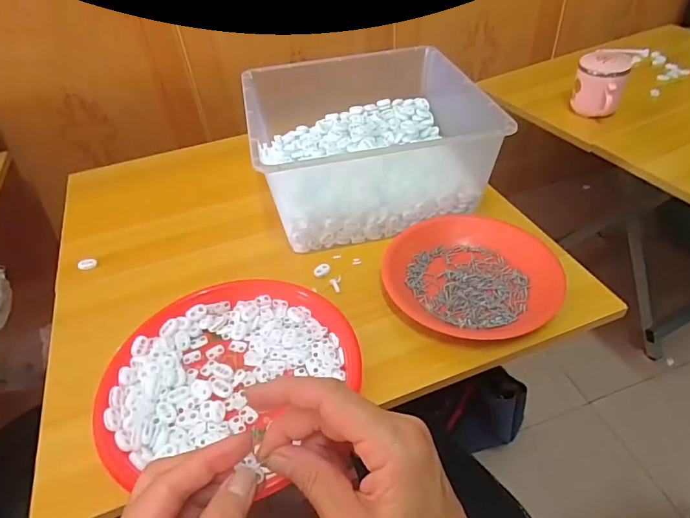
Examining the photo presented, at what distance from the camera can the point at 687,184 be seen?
1.00 meters

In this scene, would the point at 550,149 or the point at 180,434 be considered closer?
the point at 180,434

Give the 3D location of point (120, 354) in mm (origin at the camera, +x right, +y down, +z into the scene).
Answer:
(-222, 94, 469)

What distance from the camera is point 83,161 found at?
0.95 metres

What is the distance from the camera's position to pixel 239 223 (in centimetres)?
68.1

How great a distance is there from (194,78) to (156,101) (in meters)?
0.09

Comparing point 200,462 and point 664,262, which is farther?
point 664,262

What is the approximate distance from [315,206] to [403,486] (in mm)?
428

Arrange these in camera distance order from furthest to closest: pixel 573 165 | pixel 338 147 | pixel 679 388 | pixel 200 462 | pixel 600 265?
pixel 573 165, pixel 600 265, pixel 679 388, pixel 338 147, pixel 200 462

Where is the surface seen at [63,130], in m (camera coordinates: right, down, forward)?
(-0.537, -0.244, 0.903)

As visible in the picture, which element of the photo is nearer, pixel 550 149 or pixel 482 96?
pixel 482 96

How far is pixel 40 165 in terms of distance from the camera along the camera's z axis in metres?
0.93

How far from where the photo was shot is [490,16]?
40.31 inches

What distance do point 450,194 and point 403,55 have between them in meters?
0.26

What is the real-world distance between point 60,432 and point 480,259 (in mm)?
477

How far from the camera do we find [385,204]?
0.59 m

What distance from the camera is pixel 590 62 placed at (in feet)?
2.46

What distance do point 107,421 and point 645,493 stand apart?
34.51 inches

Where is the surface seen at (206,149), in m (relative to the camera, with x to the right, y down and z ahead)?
(-0.253, -0.199, 0.864)

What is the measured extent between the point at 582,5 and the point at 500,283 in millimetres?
890

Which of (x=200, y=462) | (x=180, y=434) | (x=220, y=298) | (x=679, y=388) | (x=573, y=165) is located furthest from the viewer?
(x=573, y=165)

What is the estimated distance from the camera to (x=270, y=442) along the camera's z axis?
0.25m

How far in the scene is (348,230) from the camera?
587mm
